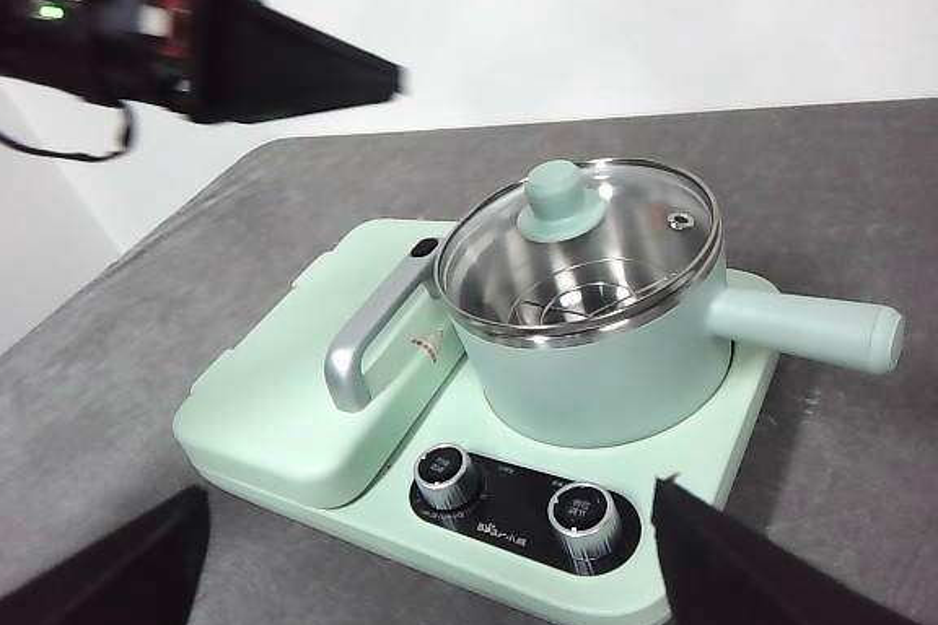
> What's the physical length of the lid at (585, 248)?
Looks like 152 mm.
